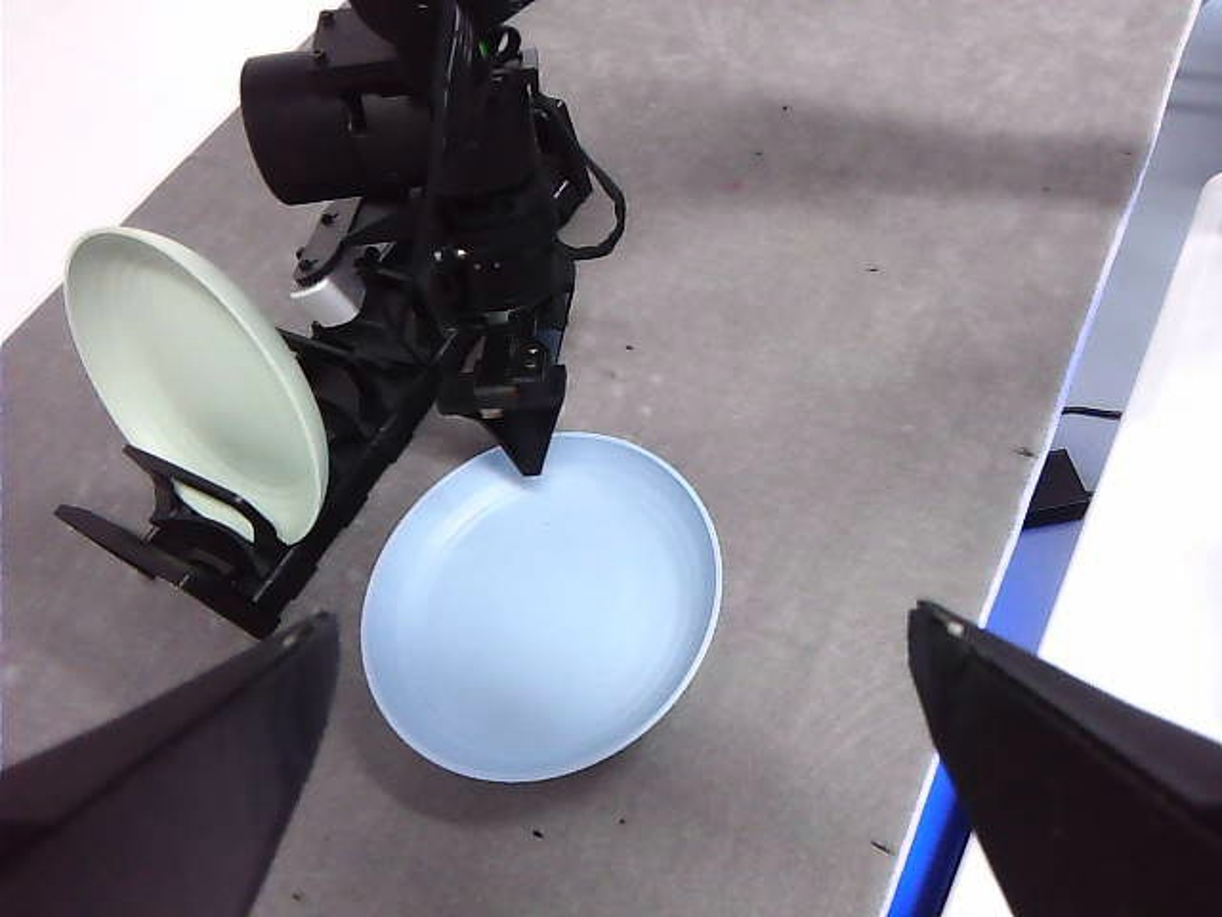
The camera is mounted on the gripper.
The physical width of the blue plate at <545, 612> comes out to 20.0 centimetres.
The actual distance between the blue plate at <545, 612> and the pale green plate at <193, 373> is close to 25.5 centimetres.
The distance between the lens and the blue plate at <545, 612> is 48.1 centimetres.
